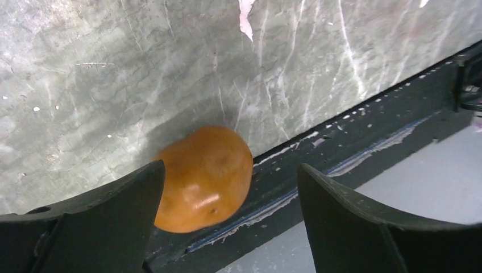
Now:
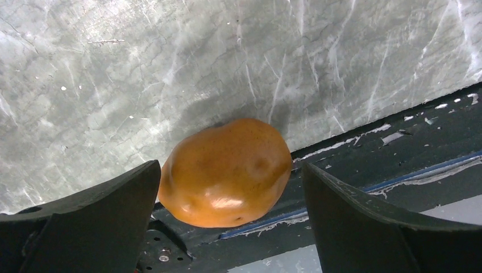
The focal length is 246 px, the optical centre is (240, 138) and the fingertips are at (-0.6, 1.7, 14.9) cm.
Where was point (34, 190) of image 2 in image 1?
out of view
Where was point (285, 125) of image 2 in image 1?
[246, 137]
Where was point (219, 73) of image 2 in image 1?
[196, 94]
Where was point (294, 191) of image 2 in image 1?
[252, 194]
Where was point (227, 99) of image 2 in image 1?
[202, 116]
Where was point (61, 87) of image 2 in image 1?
[34, 107]
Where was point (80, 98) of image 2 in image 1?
[55, 118]
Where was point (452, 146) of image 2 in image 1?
[354, 145]
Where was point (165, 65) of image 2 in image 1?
[150, 86]
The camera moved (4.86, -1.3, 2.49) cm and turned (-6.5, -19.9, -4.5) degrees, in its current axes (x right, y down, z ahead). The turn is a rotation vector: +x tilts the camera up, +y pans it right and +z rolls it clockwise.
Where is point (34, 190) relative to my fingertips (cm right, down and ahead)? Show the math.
In image 1: out of view, so can't triangulate
Depth by eye ≈ 20.9 cm
Right of the camera ≈ -17.7 cm
Down from the camera ≈ 4.5 cm
Offset = (right, down, depth) - fingertips = (-17.7, 4.5, 20.9) - (-0.6, 1.7, 14.9) = (-17.1, 2.8, 6.0) cm
If I closed now, would that point be between the fingertips? no
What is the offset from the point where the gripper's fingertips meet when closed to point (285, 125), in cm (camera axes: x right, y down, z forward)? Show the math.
In image 1: (246, 137)
Lens distortion: small
With the camera's turn undone = (246, 137) rotated by (6.5, 19.9, 4.5) degrees = (338, 112)
Disparity in x = 338 - 285 = 53 px
Pixels from centre = 338 - 240 = 98 px
Depth = (focal length * move right - pixels from centre * move ahead) / disparity = (246 * 4.86 - 98 * 2.49) / 53 = (1195.56 - 244.02) / 53 = 951.54 / 53 = 18.0 cm
Right of the camera = (x - centre x) * depth / focal length = (285 - 240) * 18.0 / 246 = 3.3 cm
Down from the camera = (y - centre y) * depth / focal length = (125 - 138) * 18.0 / 246 = -1.0 cm
Offset = (right, down, depth) - fingertips = (3.3, -1.0, 18.0) - (-0.6, 1.7, 14.9) = (3.9, -2.7, 3.1) cm
If I closed now, would that point be between the fingertips? no
